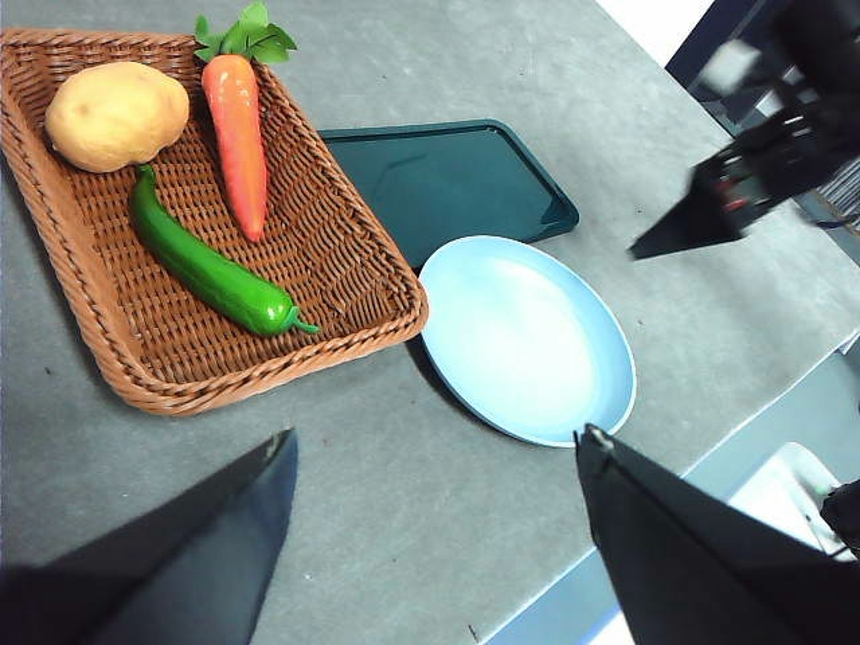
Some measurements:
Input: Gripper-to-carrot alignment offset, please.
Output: Left 14 cm, then up 5 cm.
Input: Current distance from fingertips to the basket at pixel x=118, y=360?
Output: 22 cm.
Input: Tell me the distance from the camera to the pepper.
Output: 37 cm.
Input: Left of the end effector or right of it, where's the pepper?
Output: Left.
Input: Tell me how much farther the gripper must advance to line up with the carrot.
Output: 34 cm.
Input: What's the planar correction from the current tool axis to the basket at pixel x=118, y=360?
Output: Left 15 cm, then down 5 cm.
